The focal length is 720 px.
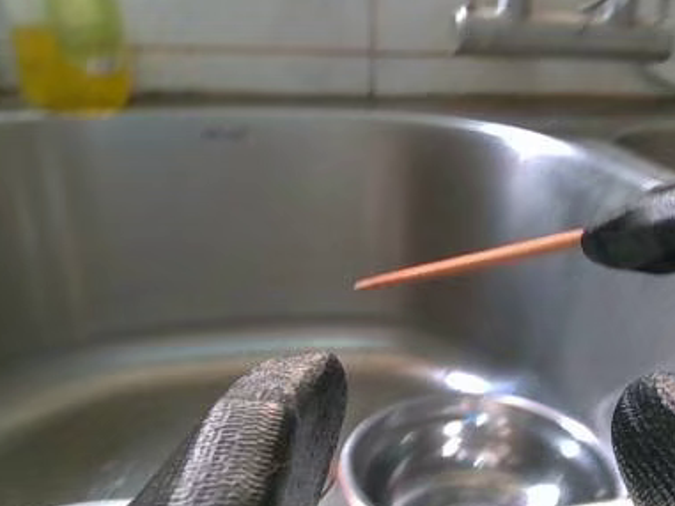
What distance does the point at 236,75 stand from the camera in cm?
59.2

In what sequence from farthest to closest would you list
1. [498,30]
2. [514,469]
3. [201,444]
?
[498,30], [514,469], [201,444]

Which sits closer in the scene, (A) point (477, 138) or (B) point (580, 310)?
(B) point (580, 310)

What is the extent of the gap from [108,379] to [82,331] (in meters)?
0.040

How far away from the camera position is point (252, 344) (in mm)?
579

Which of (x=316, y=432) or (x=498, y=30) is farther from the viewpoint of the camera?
(x=498, y=30)

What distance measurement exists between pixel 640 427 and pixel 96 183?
49.5 centimetres

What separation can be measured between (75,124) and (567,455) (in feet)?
1.292

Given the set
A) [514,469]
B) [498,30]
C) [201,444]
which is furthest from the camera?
[498,30]

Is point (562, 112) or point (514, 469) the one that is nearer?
point (514, 469)

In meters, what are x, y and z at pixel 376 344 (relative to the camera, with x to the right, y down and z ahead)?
(0.032, 0.073, 0.574)

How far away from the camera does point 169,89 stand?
591mm

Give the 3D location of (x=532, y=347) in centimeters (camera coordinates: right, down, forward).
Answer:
(13.8, 6.6, 49.4)

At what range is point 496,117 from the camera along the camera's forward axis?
534 mm

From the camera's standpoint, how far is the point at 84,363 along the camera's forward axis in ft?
1.797

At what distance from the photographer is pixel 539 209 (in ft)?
1.561

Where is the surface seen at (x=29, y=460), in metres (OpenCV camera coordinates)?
(-0.198, 0.136, 0.486)

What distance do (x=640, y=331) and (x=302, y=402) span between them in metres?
0.342

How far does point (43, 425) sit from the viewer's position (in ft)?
1.676

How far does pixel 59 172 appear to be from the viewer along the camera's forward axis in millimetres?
524

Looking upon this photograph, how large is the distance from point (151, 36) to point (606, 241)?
1.424ft

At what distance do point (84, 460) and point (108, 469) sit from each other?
19 millimetres

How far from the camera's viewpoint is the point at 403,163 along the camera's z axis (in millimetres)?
542
